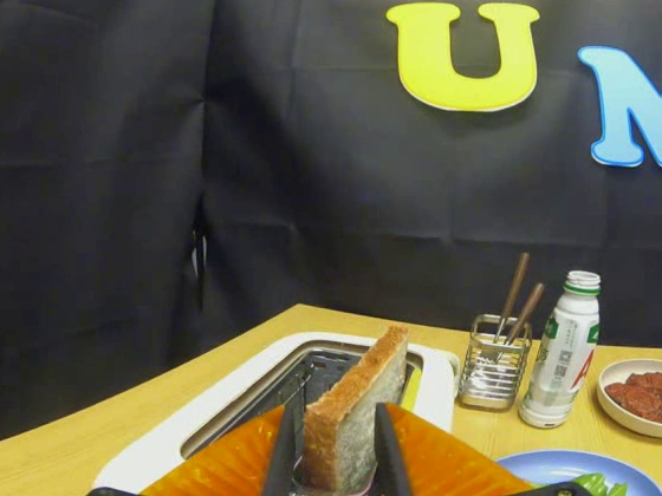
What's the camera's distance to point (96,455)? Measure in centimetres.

28.6

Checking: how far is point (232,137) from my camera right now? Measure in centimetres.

85.6

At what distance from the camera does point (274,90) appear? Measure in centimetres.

80.5

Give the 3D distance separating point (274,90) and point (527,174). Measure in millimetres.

576

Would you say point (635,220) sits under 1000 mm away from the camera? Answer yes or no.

Yes

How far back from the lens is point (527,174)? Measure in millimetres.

656

